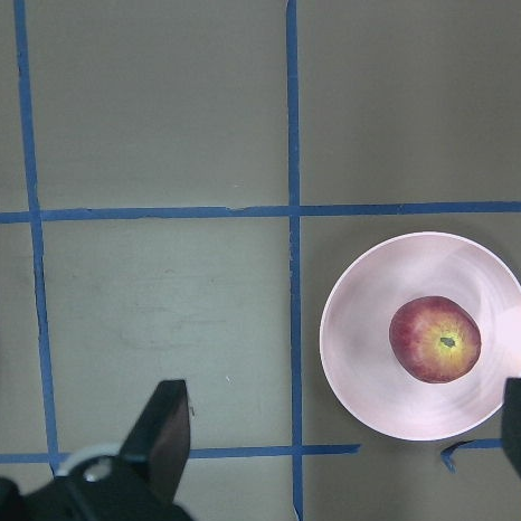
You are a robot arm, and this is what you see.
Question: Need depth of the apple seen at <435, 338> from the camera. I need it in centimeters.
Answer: Estimated at 43.3 cm.

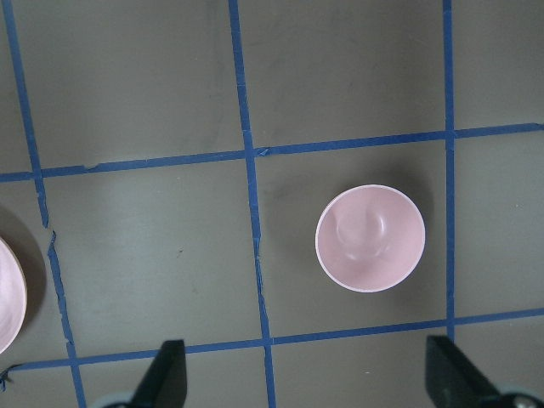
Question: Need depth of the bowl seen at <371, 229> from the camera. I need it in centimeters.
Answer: Estimated at 47.3 cm.

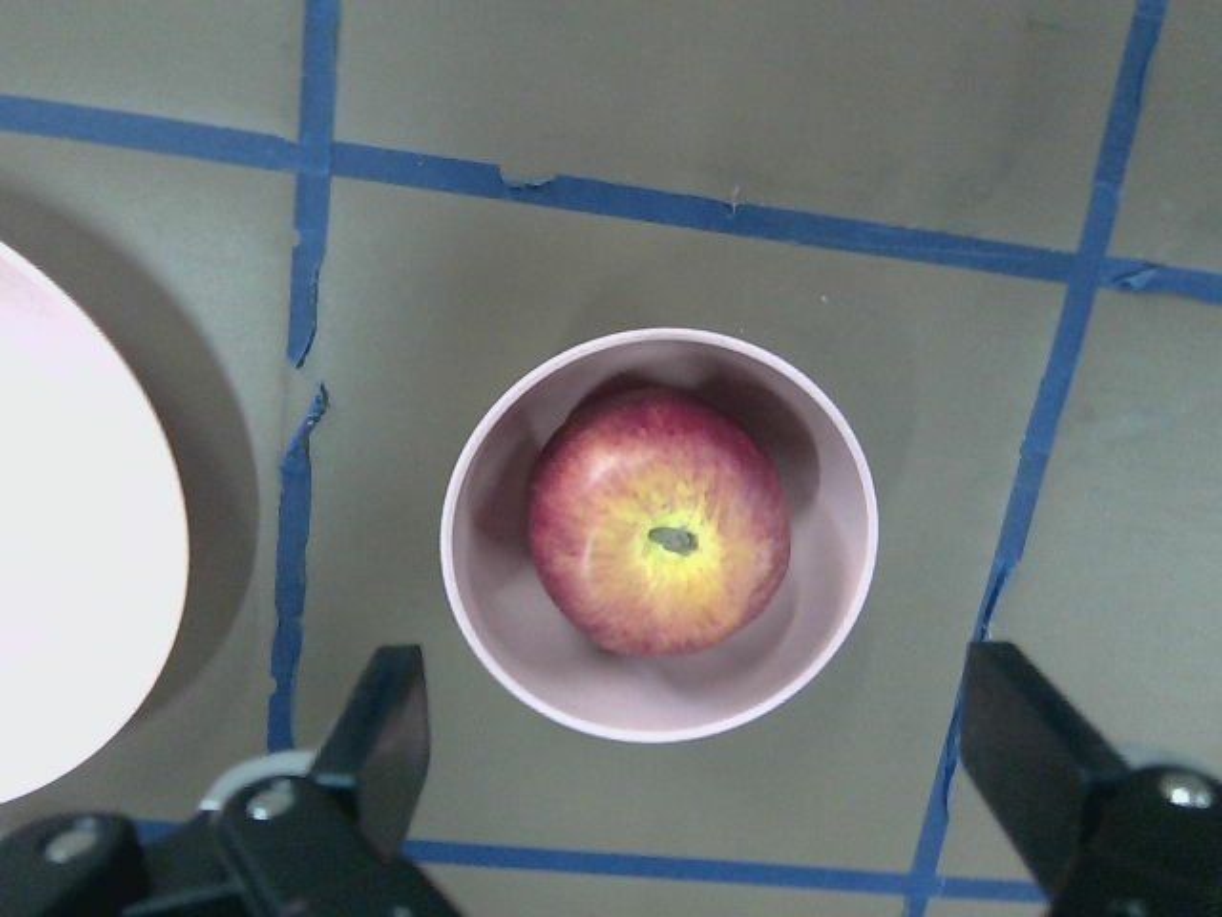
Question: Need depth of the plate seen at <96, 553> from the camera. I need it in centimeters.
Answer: Estimated at 28.3 cm.

